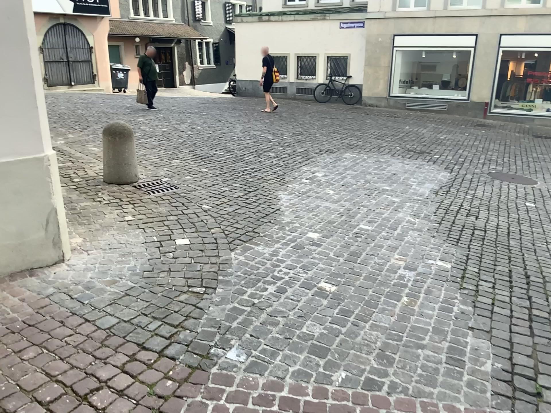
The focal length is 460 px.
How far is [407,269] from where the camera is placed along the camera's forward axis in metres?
3.57

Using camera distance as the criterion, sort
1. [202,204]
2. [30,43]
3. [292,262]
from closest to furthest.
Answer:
[30,43]
[292,262]
[202,204]

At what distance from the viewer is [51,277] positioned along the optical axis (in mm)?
2982

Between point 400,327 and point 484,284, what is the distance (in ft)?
3.59

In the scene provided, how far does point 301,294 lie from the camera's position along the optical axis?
299cm

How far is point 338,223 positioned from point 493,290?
5.04 feet

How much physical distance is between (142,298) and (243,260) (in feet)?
2.90

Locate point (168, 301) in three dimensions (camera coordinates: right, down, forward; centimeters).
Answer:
(-63, 58, 279)

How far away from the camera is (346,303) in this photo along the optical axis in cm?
294

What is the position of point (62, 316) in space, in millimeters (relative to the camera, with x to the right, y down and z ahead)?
(-1165, 612, 2549)

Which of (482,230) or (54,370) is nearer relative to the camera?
(54,370)

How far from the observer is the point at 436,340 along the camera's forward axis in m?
2.60

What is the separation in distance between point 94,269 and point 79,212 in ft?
4.21

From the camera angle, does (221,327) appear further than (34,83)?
No

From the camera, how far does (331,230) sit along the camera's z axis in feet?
13.9

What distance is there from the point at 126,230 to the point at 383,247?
2.21m

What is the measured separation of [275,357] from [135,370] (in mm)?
685

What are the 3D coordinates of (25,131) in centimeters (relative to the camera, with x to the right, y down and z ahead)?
(-152, -47, 283)

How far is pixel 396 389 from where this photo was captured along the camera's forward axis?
2150 mm

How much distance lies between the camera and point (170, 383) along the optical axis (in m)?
2.10

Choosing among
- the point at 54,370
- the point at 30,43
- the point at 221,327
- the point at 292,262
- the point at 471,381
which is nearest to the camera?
the point at 54,370

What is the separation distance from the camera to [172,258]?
134 inches

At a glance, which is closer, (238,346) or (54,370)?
(54,370)
